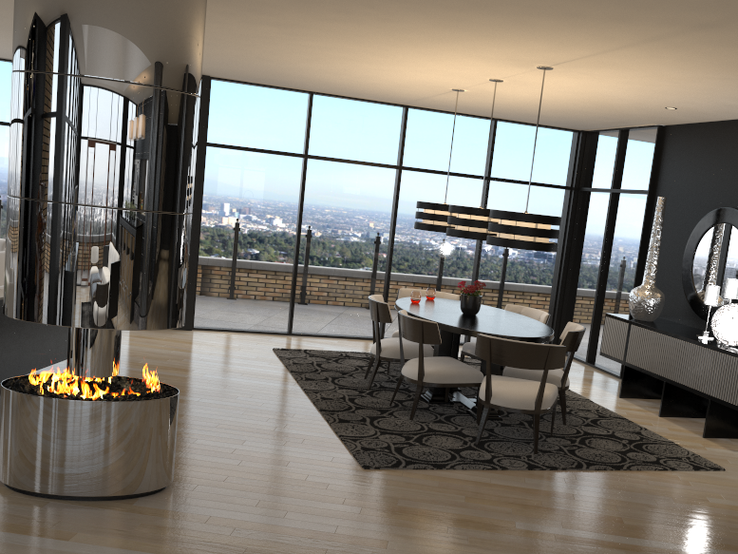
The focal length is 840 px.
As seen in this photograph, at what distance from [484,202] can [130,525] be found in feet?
22.5

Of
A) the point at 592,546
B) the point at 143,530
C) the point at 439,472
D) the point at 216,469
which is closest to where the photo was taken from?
the point at 143,530

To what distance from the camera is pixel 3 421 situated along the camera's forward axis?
169 inches

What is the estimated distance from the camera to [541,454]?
19.0ft

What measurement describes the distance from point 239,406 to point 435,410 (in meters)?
1.58

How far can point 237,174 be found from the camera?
30.7 ft

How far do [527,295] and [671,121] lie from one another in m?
2.87

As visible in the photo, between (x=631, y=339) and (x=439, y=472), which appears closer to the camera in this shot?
(x=439, y=472)

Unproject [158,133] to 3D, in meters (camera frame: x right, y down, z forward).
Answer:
(-1.02, -0.69, 4.15)

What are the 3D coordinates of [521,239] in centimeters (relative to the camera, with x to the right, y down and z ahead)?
(112, -27, 611)

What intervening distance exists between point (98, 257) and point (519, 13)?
2555mm

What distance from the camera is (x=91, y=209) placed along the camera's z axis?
4.08m

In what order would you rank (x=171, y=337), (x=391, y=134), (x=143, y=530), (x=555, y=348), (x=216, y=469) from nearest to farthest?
(x=143, y=530) → (x=216, y=469) → (x=555, y=348) → (x=171, y=337) → (x=391, y=134)

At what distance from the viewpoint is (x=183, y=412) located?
6036mm

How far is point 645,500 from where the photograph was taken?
200 inches

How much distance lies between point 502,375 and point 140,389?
10.7ft

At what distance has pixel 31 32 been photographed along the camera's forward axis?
4044 mm

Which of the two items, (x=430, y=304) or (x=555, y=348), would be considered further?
(x=430, y=304)

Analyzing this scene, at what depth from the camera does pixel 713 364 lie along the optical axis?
6750 millimetres

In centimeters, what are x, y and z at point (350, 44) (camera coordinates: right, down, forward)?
(-13, -167, 618)

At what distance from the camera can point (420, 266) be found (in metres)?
9.99

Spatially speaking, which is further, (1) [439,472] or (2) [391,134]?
(2) [391,134]

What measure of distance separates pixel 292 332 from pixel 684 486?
5.22 metres
